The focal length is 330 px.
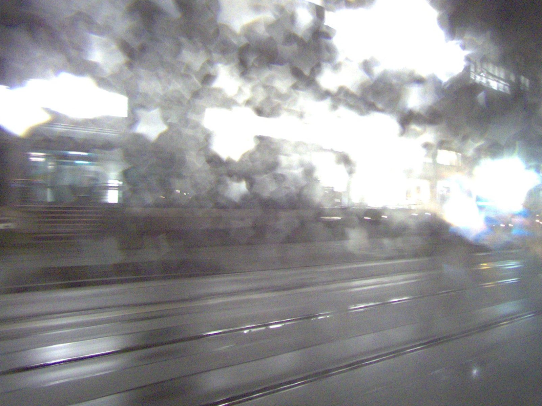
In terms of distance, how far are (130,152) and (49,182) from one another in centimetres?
379

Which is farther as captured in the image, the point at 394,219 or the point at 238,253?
the point at 394,219

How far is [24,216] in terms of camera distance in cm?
1598

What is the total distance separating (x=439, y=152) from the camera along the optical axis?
31.4 meters

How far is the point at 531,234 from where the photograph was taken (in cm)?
1625

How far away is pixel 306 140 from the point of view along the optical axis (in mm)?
22551

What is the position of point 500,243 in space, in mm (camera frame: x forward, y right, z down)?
(14228, 10263, 1731)

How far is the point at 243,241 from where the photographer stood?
44.7 ft

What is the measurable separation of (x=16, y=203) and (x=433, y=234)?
16737 millimetres

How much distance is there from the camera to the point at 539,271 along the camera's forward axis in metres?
7.91

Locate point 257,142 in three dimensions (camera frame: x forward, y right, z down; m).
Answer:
(20.91, -0.82, -3.64)

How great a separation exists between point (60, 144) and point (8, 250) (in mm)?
11080

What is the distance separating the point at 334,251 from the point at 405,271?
3696mm

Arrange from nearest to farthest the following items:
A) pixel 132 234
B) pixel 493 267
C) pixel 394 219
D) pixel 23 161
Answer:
pixel 493 267 → pixel 132 234 → pixel 23 161 → pixel 394 219

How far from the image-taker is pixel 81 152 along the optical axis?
1696 cm

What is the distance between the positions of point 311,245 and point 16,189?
11.9 m

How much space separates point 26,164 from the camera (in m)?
16.1

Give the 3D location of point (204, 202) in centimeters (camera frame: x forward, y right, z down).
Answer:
(1964, -382, -1)

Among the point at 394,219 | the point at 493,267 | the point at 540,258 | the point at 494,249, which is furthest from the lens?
the point at 394,219

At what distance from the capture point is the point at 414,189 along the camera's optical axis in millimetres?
30319

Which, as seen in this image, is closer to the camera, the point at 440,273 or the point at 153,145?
the point at 440,273

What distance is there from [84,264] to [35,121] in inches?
458
